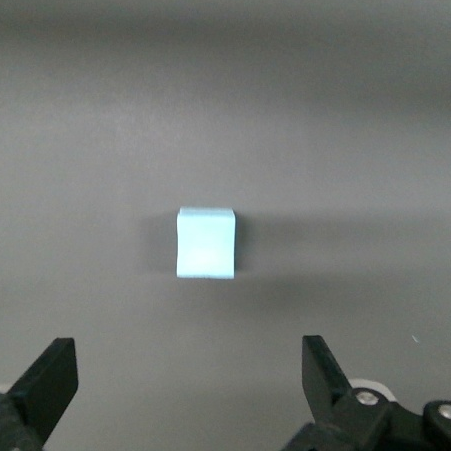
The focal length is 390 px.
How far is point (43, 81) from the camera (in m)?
0.420
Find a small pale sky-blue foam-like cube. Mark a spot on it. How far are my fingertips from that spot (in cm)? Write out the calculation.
Where the fingertips would meet: pixel (190, 361), depth ≈ 16.4 cm
Small pale sky-blue foam-like cube: pixel (204, 228), depth ≈ 38.3 cm
Forward = object depth - fingertip depth = 38.3 - 16.4 = 21.9 cm
Right of the fingertips ≈ 0.0 cm
Down from the fingertips ≈ -4.9 cm
Straight-line distance = √(forward² + right² + down²) = √(21.9² + 0.0² + (-4.9)²) = 22.4 cm
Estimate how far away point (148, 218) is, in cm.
44.2
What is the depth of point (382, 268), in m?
0.453
